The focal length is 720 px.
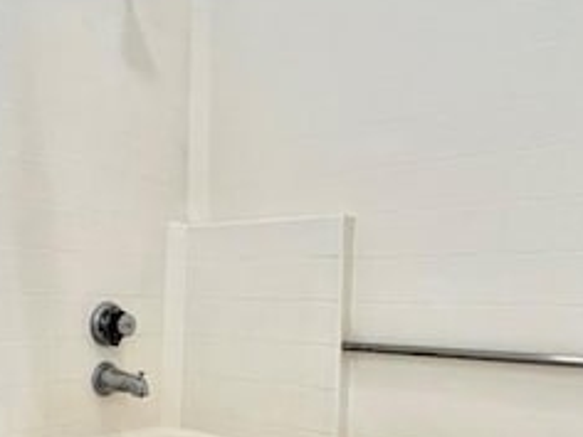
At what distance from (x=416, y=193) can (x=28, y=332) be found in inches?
37.6

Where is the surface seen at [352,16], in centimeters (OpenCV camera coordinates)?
(13, -49, 193)

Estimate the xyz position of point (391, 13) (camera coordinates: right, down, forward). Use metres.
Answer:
(0.22, -0.48, 1.87)

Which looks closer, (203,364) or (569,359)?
(569,359)

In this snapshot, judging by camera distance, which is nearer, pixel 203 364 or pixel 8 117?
pixel 8 117

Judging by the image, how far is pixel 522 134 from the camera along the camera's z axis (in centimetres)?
168

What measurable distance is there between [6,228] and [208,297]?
0.62 metres

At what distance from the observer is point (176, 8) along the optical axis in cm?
210

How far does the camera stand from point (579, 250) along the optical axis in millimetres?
1587

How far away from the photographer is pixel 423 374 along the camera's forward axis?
1704 mm

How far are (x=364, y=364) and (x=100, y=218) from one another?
2.45ft

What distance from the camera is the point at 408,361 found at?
172 centimetres

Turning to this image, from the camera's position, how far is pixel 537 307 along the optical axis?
1611mm

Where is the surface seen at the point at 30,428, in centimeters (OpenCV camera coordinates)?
(-61, 49, 156)

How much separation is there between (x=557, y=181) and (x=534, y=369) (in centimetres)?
39

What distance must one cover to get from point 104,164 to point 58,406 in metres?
0.63

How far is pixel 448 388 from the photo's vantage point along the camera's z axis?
5.49 feet

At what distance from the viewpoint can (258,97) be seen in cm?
205

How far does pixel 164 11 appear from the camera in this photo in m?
2.05

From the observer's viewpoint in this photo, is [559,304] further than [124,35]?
No

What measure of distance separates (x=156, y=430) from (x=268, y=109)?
3.01 feet
